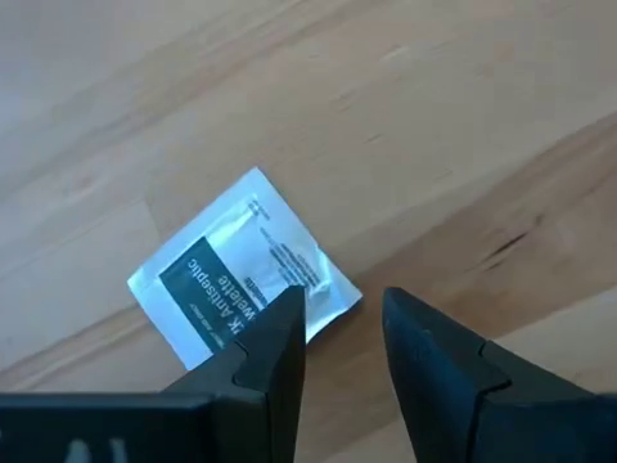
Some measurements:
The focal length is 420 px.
[request] How far is the point at (x=221, y=91) from where the picture was taken?
Options: 19.2 cm | 13.6 cm | 9.7 cm | 26.9 cm
[reply] 13.6 cm
[request] Estimate the distance that separates the point at (x=406, y=181) and the point at (x=71, y=90).
Options: 41.3 cm | 12.0 cm | 22.2 cm | 76.7 cm
[reply] 12.0 cm
[request] Quick one: depth of the point at (x=334, y=381)?
Options: 6.6 cm | 12.3 cm
[reply] 12.3 cm
[request] How do the point at (x=409, y=281) and the point at (x=561, y=427) compare, which is closer to the camera?
Options: the point at (x=409, y=281) | the point at (x=561, y=427)
[reply] the point at (x=561, y=427)
[request] In this picture, how far from the camera is the point at (x=71, y=90)?
Options: 14.6 cm | 67.8 cm | 31.5 cm
[reply] 14.6 cm
